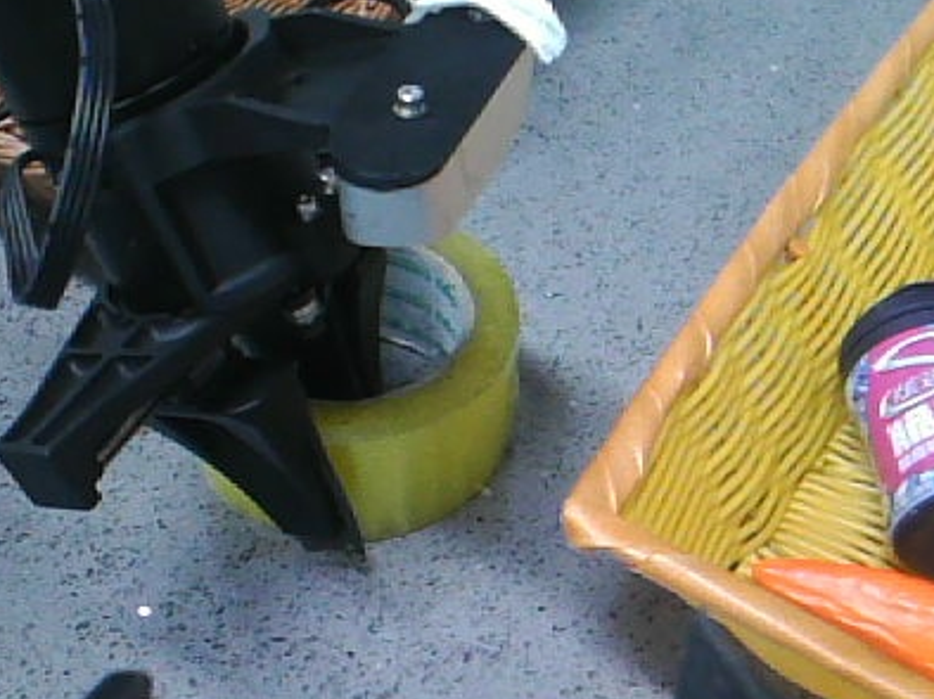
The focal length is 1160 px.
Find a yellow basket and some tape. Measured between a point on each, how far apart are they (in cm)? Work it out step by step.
Yellow basket: pixel (733, 465), depth ≈ 33.9 cm
Tape: pixel (418, 449), depth ≈ 34.2 cm
Offset across the image ≈ 9.1 cm
Depth offset = 34.2 - 33.9 = 0.3 cm
Straight-line distance = √(offset across the image² + depth offset²) = √(9.1² + 0.3²) = 9.1 cm
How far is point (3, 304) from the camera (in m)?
0.445
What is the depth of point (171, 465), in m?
0.390
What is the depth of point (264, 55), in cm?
25.6
